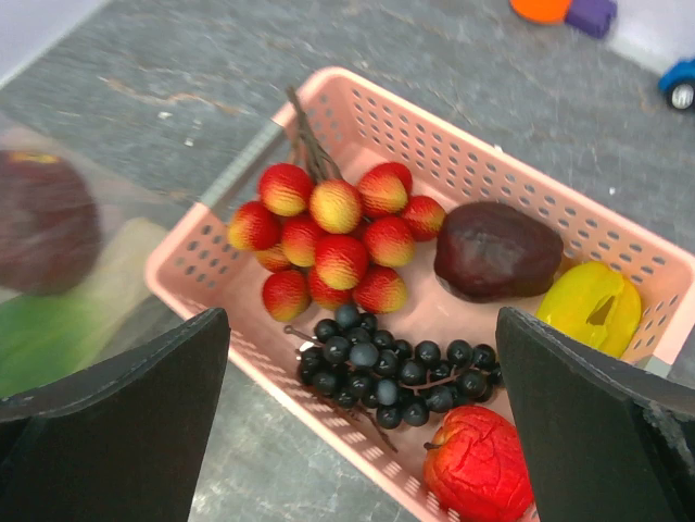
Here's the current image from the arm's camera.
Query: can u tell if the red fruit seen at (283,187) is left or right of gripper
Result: left
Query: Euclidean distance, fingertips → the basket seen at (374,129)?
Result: 0.264 m
